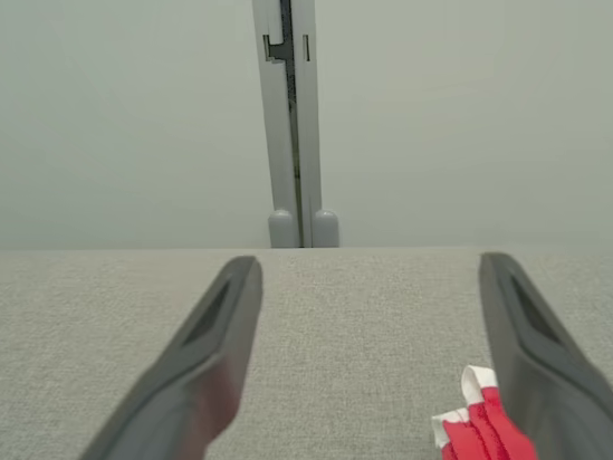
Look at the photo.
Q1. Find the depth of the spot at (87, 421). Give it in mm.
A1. 319 mm.

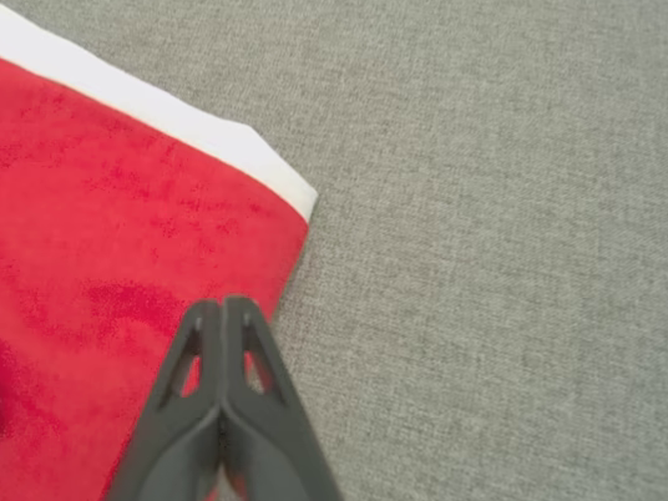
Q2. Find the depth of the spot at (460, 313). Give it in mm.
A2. 189 mm.

